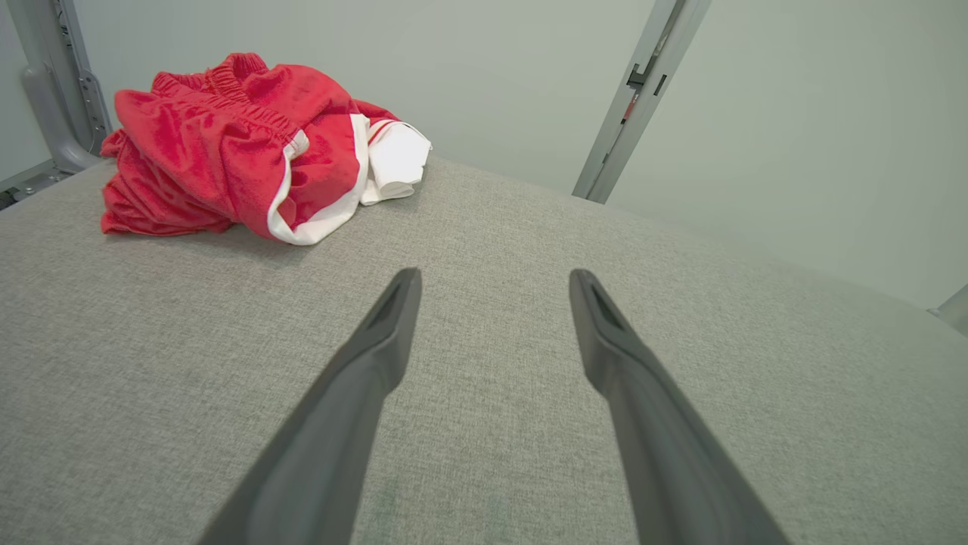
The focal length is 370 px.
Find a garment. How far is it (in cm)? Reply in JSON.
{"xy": [249, 147], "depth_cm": 21.4}
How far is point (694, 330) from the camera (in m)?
0.285
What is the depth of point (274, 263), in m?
0.234
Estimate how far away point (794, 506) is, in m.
0.195
